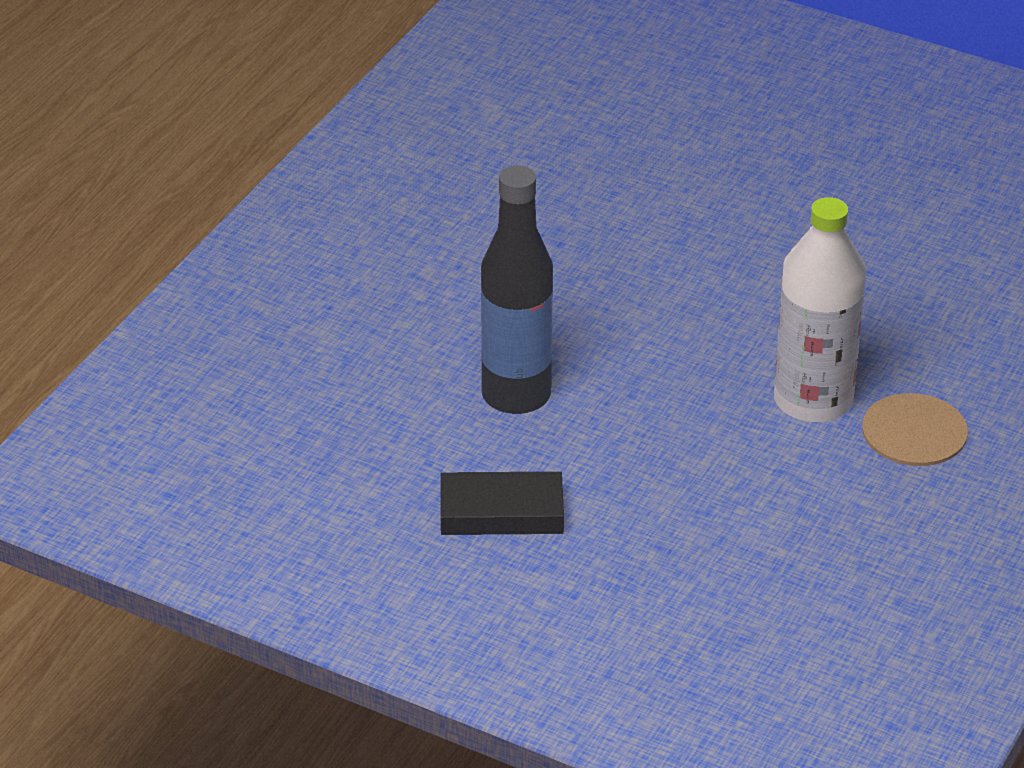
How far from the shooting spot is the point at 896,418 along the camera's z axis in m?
2.712

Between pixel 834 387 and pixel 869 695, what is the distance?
12.82 inches

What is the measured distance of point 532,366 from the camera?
8.826 ft

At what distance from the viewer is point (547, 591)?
8.389ft

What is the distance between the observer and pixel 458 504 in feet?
8.541

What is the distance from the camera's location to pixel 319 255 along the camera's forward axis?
9.466ft

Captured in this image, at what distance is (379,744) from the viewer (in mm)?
3262

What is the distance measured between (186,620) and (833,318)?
1.930 feet

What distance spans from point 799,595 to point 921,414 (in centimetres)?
24.7

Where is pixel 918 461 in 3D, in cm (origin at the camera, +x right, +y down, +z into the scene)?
(34.1, 6.5, 267.1)

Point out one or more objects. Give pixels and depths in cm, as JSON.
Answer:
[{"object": "bottle", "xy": [516, 302], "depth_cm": 264.1}, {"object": "box", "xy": [501, 503], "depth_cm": 260.4}]

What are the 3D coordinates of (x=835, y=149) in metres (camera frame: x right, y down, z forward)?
(0.306, -0.222, 3.010)

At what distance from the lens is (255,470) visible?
2665 millimetres

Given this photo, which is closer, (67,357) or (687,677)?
(687,677)

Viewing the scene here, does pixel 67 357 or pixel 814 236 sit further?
pixel 67 357

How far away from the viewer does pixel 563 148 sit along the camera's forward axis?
9.876 ft

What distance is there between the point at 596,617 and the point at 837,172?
2.088 ft

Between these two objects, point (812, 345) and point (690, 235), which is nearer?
point (812, 345)
